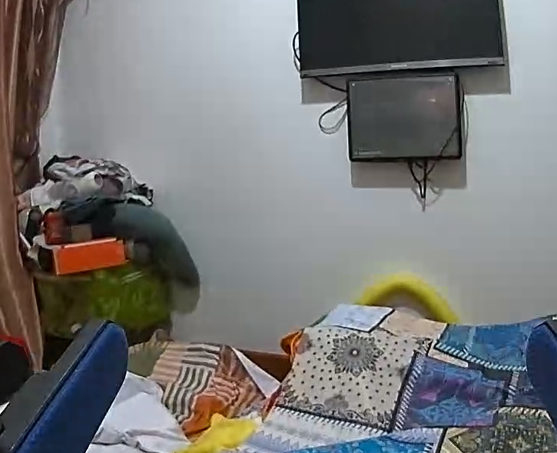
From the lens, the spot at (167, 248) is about one hundred eighty-eight centimetres away.
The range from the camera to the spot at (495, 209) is one hundred fifty-three centimetres.
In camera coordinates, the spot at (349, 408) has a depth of eighty centimetres.
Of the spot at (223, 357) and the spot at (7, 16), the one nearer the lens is the spot at (223, 357).
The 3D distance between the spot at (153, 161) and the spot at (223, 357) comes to one hundred eight centimetres.
